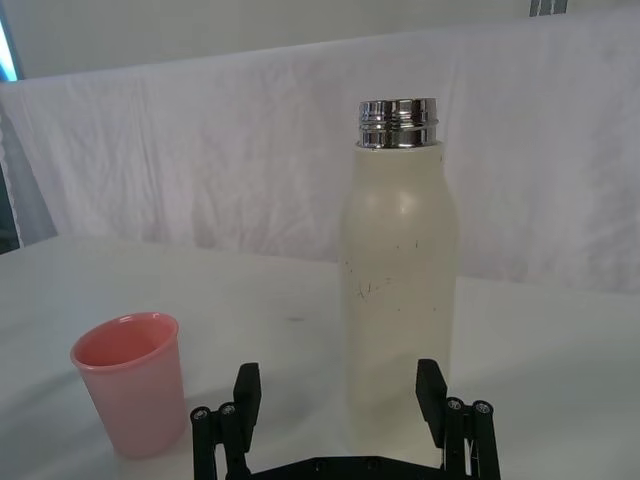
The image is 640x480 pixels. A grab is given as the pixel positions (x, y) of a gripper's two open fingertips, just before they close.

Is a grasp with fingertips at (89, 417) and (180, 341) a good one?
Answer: Yes

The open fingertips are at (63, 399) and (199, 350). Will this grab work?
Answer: Yes

